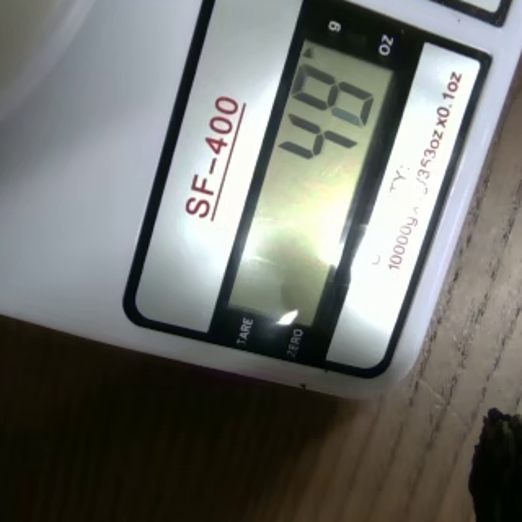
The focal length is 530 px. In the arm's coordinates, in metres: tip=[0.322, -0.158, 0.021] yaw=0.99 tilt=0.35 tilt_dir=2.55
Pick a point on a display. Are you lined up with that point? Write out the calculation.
Display: at (333, 181)
Where the gripper would land: (226, 391)
Error right in the image ≈ 0.020 m
Error up in the image ≈ 0.049 m
Image right, in the arm's axes = (cos(yaw), sin(yaw)) = (cos(0.99), sin(0.99)) = (0.549, 0.836)
Image up, in the arm's axes = (-sin(yaw), cos(yaw)) = (-0.836, 0.549)
Move = error right × image right + error up × image up = 0.020 × (0.549, 0.836) + 0.049 × (-0.836, 0.549) = (-0.030, 0.044) m
Target = tip + move = (0.322, -0.158) + (-0.030, 0.044) = (0.292, -0.114) m
Length of the move = √((-0.030)² + 0.044²) = 0.053 m
Lined up (within 0.02 m)? 0.053 ≥ 0.02, so no
